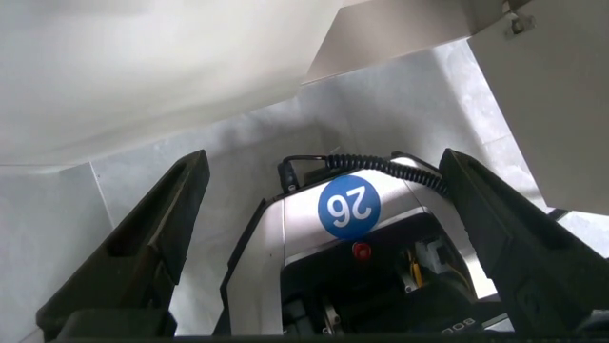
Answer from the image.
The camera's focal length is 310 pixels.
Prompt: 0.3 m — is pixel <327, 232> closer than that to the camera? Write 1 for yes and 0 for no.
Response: 0

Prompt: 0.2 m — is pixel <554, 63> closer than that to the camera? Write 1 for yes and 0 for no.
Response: 0

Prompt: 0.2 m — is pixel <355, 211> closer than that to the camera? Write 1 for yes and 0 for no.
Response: 0

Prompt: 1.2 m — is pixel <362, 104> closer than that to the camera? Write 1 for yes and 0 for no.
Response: 1

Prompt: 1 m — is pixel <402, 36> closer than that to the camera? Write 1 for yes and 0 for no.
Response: 1

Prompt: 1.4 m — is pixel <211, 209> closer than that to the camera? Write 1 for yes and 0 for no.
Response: 1

